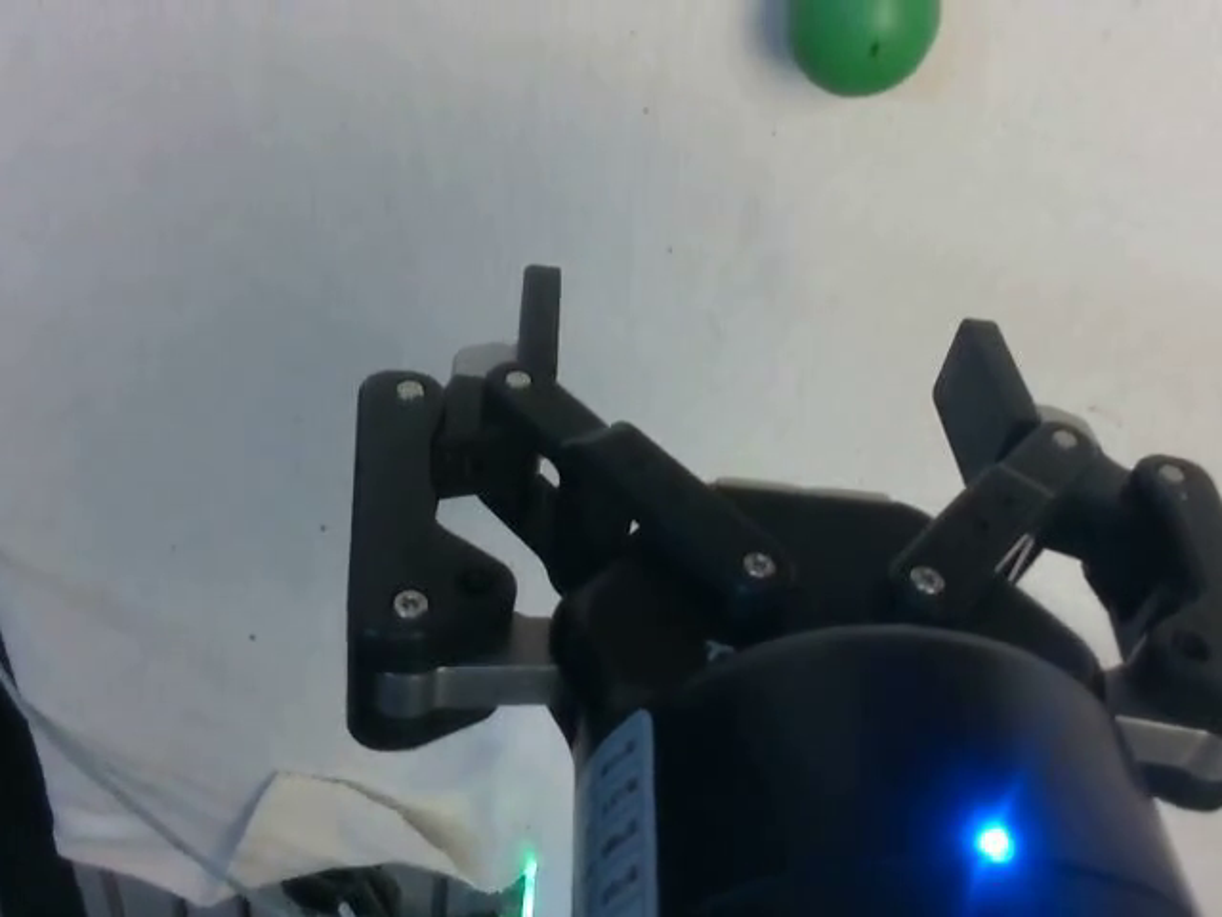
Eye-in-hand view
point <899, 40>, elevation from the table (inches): 1.6
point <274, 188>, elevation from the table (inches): 0.0
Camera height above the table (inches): 14.3
